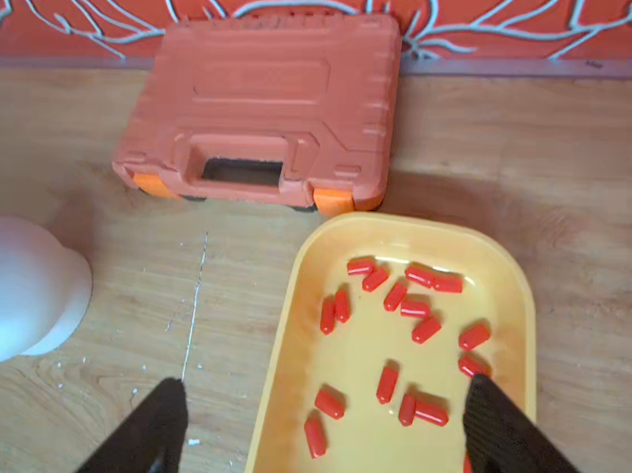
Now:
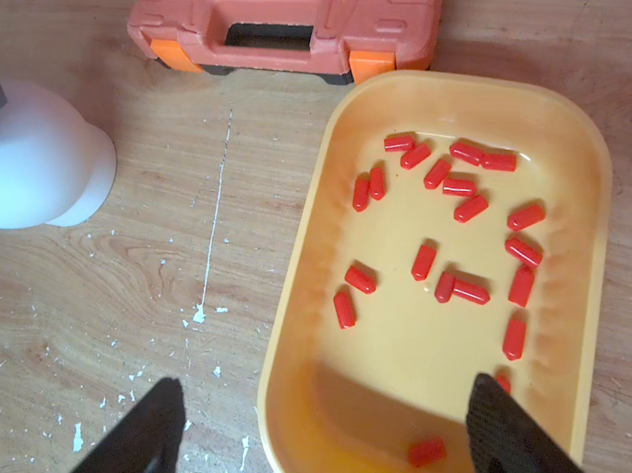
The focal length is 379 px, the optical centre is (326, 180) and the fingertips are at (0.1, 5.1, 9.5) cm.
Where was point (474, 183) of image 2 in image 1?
[427, 304]
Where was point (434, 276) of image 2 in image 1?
[397, 398]
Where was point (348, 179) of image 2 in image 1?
[315, 303]
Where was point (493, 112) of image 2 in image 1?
[438, 242]
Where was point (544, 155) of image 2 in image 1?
[485, 278]
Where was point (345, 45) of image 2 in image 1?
[310, 185]
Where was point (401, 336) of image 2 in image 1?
[369, 463]
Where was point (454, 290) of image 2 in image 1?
[415, 413]
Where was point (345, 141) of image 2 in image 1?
[312, 267]
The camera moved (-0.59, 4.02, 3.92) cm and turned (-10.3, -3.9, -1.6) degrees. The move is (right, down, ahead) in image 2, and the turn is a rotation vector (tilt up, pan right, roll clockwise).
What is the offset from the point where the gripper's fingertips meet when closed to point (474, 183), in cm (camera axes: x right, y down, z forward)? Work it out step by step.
In image 1: (427, 304)
Lens distortion: small, but non-square pixels can throw off triangulation
Estimated depth ≈ 28.1 cm
Right of the camera = (x - centre x) · depth / focal length = (474 - 326) · 28.1 / 379 = 11.0 cm
Down from the camera = (y - centre y) · depth / focal length = (183 - 180) · 28.1 / 379 = 0.2 cm
From the fingertips = (right, down, depth) - fingertips = (11.0, 0.2, 28.1) - (0.1, 5.1, 9.5) = (10.9, -4.9, 18.6) cm
Would the fingertips close on that exact spot? no
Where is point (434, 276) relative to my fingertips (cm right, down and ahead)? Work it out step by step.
In image 1: (397, 398)
Lens distortion: small, but non-square pixels can throw off triangulation
Estimated depth ≈ 27.5 cm
Right of the camera ≈ 7.9 cm
Down from the camera ≈ 6.5 cm
From the fingertips = (right, down, depth) - fingertips = (7.9, 6.5, 27.5) - (0.1, 5.1, 9.5) = (7.8, 1.4, 18.0) cm
Would the fingertips close on that exact spot? no
